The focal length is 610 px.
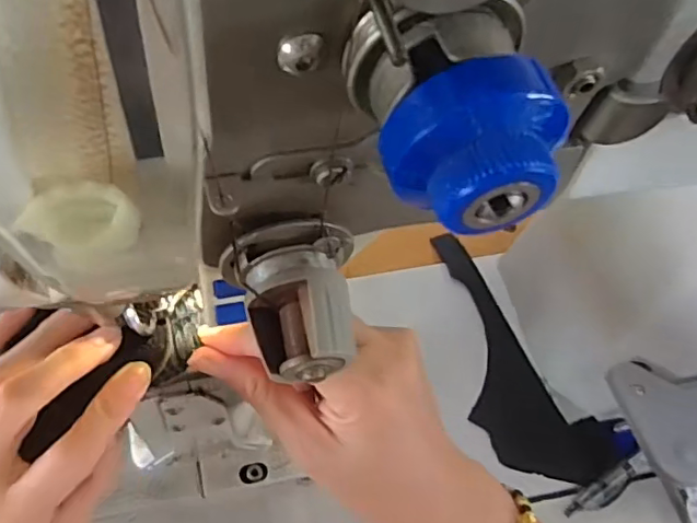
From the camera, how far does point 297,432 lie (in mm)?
234

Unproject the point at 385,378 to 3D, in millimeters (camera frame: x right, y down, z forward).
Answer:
(13, 42, 222)

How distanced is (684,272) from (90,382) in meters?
0.283

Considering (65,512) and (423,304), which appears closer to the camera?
(65,512)

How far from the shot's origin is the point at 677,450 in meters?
0.353

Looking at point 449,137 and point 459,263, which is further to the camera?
point 459,263

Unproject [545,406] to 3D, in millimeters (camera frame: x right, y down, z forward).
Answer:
(140, 105, 467)

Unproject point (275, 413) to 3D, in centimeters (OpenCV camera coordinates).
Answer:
(-2.9, 5.9, 23.5)

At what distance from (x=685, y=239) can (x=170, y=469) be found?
1.038 feet

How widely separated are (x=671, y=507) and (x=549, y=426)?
8.5cm

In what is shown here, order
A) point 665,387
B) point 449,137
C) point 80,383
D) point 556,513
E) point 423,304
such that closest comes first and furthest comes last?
point 449,137 → point 80,383 → point 665,387 → point 556,513 → point 423,304

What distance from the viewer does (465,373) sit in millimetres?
475

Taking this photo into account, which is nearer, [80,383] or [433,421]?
[80,383]

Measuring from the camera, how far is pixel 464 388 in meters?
0.468

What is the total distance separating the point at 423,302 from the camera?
501 millimetres

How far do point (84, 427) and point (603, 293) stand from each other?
1.000ft

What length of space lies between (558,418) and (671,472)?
111mm

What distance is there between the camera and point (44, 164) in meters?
0.103

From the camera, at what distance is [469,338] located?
19.17 inches

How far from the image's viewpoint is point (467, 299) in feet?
1.638

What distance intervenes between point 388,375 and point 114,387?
0.343 feet

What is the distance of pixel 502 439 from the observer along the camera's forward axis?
0.445 m

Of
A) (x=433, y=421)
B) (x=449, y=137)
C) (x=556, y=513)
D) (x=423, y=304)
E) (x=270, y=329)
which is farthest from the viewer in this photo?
(x=423, y=304)
